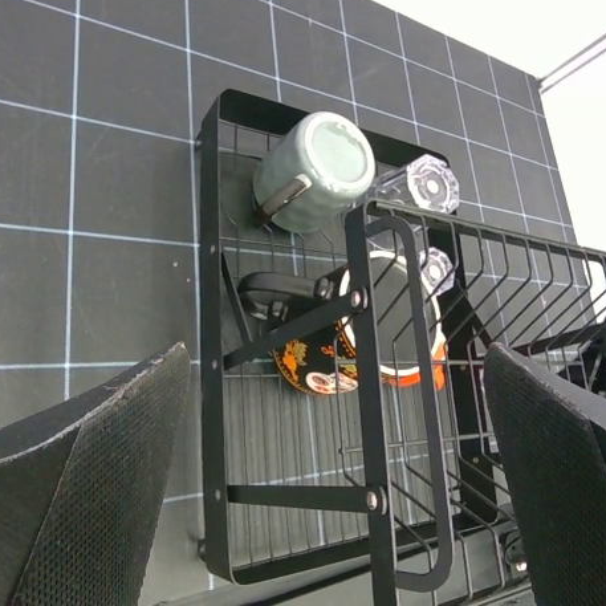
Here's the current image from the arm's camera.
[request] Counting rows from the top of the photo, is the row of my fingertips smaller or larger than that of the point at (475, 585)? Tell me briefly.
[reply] The row number is smaller for the fingertips.
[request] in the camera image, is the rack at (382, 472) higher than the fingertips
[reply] No.
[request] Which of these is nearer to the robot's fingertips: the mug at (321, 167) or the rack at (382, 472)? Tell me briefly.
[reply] The rack — that one's closer.
